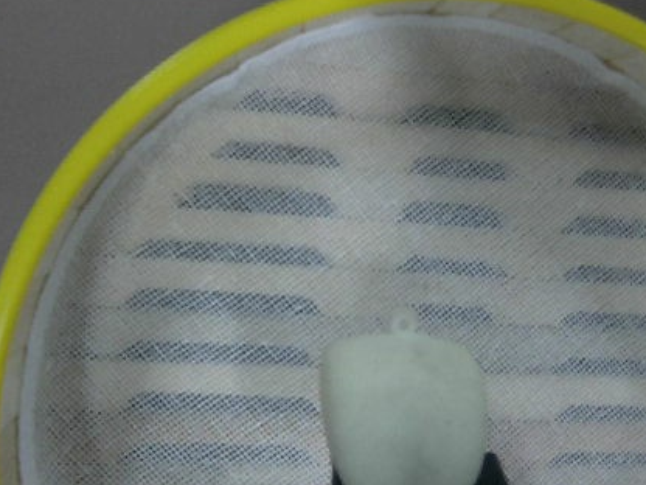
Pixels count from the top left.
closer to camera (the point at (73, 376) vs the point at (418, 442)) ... The point at (418, 442).
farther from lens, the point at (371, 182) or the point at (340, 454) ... The point at (371, 182).
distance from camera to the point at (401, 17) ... 196 millimetres.
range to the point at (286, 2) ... 176 millimetres.
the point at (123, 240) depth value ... 202 millimetres.
